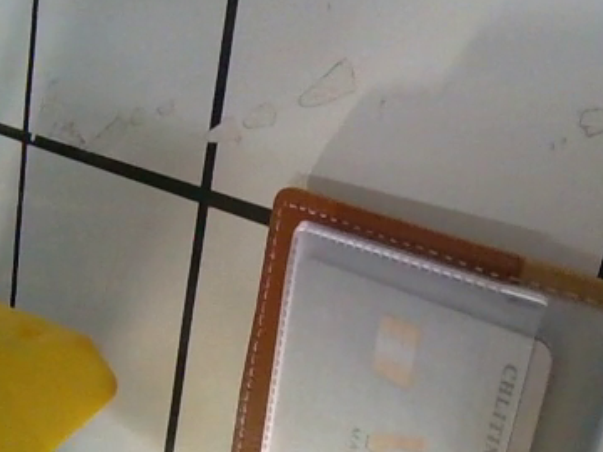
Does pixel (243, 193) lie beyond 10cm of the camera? yep
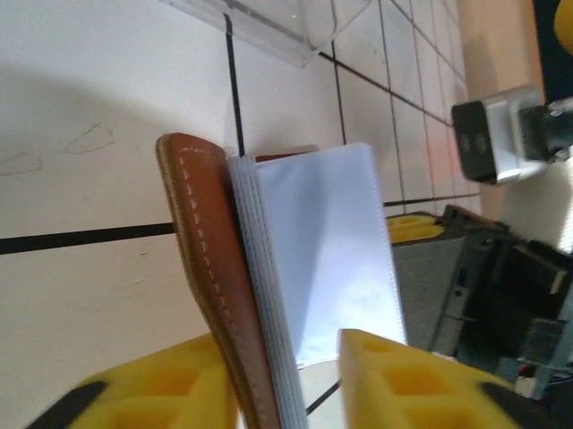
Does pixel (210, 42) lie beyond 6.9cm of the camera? yep
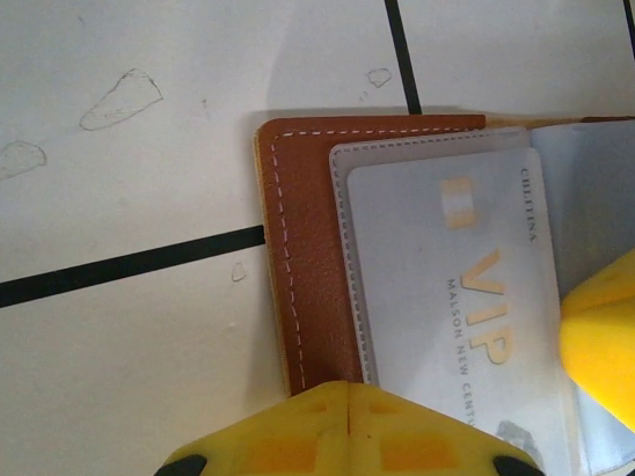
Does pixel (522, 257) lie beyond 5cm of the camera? yep
